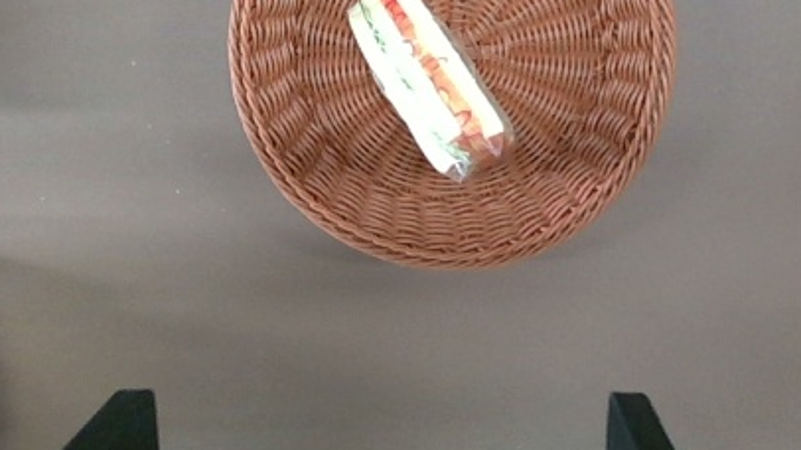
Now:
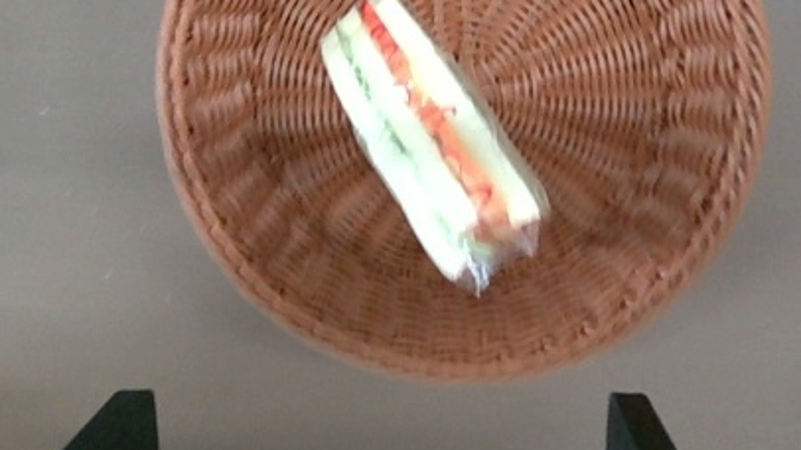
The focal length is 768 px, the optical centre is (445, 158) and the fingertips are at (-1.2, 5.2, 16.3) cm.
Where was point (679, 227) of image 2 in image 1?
[611, 154]
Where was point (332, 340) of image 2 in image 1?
[352, 233]
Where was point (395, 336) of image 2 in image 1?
[399, 233]
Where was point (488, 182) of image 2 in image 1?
[469, 107]
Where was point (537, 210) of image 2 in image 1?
[503, 129]
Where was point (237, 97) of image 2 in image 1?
[284, 53]
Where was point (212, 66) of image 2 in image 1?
[267, 28]
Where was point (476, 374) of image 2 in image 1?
[459, 260]
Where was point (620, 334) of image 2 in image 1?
[565, 232]
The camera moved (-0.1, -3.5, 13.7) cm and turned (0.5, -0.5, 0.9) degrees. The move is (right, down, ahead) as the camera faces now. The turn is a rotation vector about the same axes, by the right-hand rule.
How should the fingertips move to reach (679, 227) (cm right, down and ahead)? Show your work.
In image 1: (611, 154)
Lens distortion: small
With the camera's turn undone = (611, 154) rotated by (-0.5, 0.5, -0.9) degrees = (618, 158)
Shift in y = 158 - 227 = -69 px
Pixels from centre = 158 - 158 = 0 px
Depth = (focal length * move down - pixels from centre * move ahead) / shift = (768 * (-3.5) - 0 * 13.7) / (-69) = (-2688 - 0) / (-69) = -2688 / (-69) = 39.0 cm
Right of the camera = (x - centre x) * depth / focal length = (679 - 445) * 39.0 / 768 = 11.9 cm
Down from the camera = (y - centre y) * depth / focal length = (227 - 158) * 39.0 / 768 = 3.5 cm
Offset = (right, down, depth) - fingertips = (11.9, 3.5, 39.0) - (-1.2, 5.2, 16.3) = (13.1, -1.7, 22.7) cm
Would closing now pinch that exact spot? no
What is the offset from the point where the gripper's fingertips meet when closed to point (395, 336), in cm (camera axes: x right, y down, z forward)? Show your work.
In image 1: (399, 233)
Lens distortion: small
With the camera's turn undone = (399, 233) rotated by (-0.5, 0.5, -0.9) degrees = (407, 240)
Shift in y = 240 - 336 = -96 px
Pixels from centre = 240 - 158 = 82 px
Depth = (focal length * move down - pixels from centre * move ahead) / shift = (768 * (-3.5) - 82 * 13.7) / (-96) = (-2688 - 1123.4) / (-96) = -3811.4 / (-96) = 39.7 cm
Right of the camera = (x - centre x) * depth / focal length = (395 - 445) * 39.7 / 768 = -2.6 cm
Down from the camera = (y - centre y) * depth / focal length = (336 - 158) * 39.7 / 768 = 9.2 cm
Offset = (right, down, depth) - fingertips = (-2.6, 9.2, 39.7) - (-1.2, 5.2, 16.3) = (-1.4, 4.0, 23.4) cm
Would closing now pinch that exact spot? no
